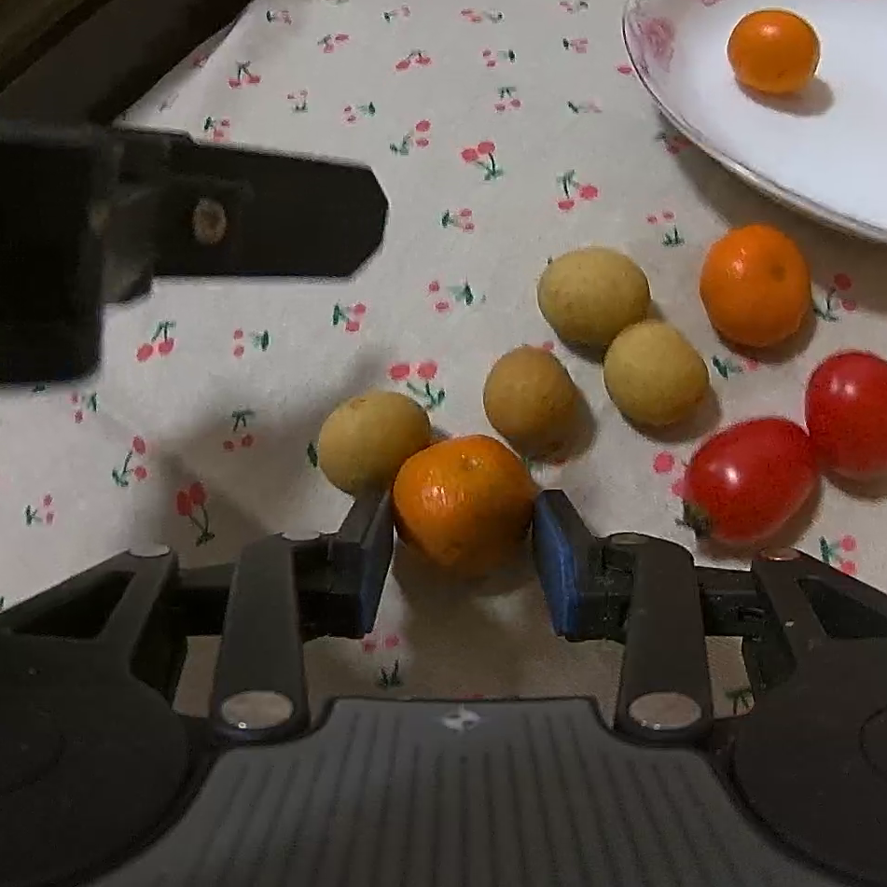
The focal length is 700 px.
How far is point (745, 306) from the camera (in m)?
0.18
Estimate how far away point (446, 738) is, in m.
0.05
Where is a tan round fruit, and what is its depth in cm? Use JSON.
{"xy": [652, 370], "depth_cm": 17.1}
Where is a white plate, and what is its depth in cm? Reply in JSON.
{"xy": [844, 151], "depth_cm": 21.5}
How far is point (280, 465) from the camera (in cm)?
19.4
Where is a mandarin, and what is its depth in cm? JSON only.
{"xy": [771, 46], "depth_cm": 21.5}
